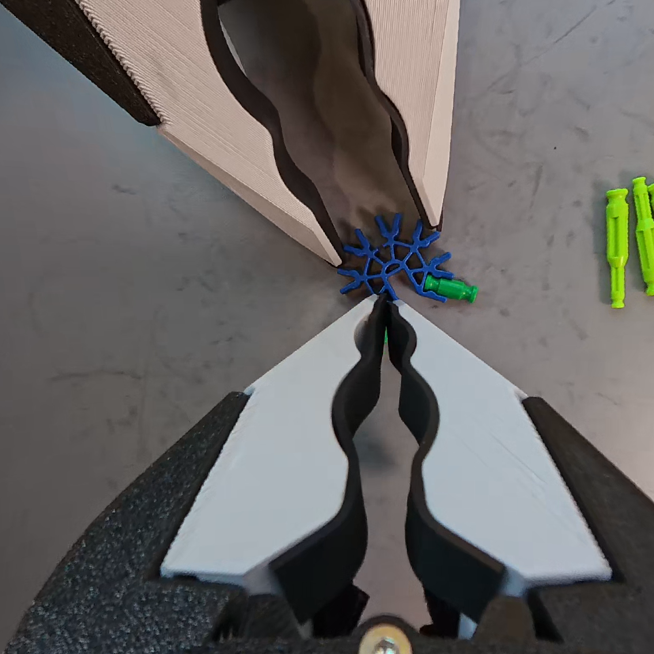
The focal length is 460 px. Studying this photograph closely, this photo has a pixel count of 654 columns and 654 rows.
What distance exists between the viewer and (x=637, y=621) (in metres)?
0.051

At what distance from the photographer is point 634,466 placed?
14.5 centimetres

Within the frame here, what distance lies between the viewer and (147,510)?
0.075 m

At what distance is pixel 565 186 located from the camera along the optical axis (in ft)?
0.475

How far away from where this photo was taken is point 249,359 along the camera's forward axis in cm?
17.0

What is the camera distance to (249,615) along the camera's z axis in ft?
0.189

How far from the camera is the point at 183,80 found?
11.2cm

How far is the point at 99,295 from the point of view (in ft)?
0.589
